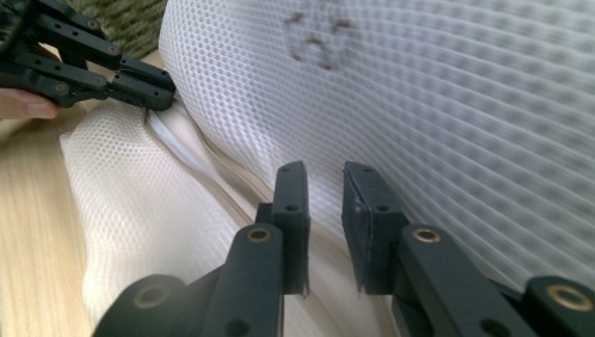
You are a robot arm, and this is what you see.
The spot at (76, 173) lies at roughly 0.218 m from the camera.
Measured from the camera, the farther of the spot at (149, 31) and the spot at (376, 52) is the spot at (149, 31).
Seen from the camera, the spot at (142, 38) lies at a depth of 0.288 m.
The distance separating the spot at (149, 31) and the spot at (183, 304) is roughly 0.306 m.
Of the spot at (183, 304) and the spot at (470, 23), the one sitting further away is the spot at (470, 23).
The spot at (473, 181) has a depth from the camera of 0.095 m.
